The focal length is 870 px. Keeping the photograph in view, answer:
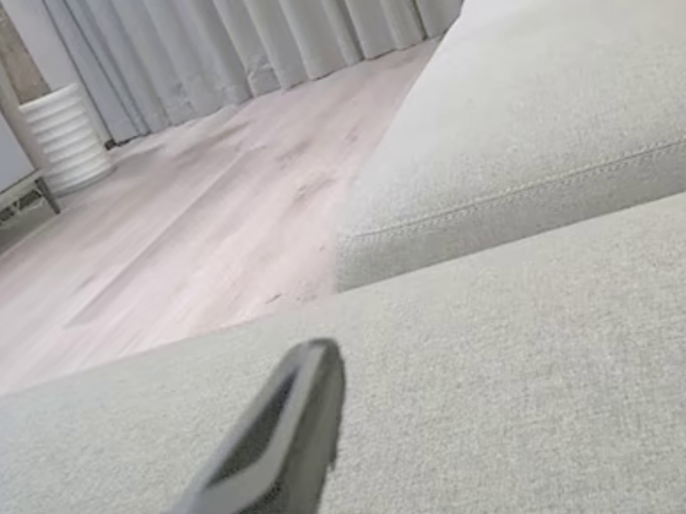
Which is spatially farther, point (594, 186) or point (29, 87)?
point (29, 87)

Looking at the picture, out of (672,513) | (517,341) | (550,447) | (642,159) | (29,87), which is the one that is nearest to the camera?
(672,513)

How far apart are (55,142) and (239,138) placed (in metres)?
0.731

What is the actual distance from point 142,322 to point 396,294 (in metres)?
1.461

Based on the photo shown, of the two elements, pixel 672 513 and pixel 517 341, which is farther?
pixel 517 341

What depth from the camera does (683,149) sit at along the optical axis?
63.0 centimetres

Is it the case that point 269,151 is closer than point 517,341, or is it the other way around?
point 517,341

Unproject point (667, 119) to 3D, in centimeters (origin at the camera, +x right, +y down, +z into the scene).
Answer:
(25.1, -10.9, 65.0)

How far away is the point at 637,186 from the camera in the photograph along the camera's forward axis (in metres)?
0.648

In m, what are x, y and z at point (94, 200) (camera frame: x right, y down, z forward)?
(-0.866, -0.198, 3.331)

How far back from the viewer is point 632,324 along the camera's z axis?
326 millimetres

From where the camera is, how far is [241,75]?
4221mm

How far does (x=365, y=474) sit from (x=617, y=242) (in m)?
0.182

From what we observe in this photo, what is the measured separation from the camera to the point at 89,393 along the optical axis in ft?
1.717

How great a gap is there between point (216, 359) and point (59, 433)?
0.282 feet

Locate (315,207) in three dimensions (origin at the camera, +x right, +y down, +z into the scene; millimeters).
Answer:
(-59, -117, 2125)

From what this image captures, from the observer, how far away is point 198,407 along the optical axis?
428 mm

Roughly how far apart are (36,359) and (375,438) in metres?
1.719

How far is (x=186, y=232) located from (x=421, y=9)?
1.990m

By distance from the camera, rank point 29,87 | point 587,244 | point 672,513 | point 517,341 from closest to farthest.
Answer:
point 672,513 < point 517,341 < point 587,244 < point 29,87

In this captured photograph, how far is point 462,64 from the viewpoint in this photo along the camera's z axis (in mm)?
1064

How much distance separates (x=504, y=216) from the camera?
26.71 inches

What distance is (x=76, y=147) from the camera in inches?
144.46
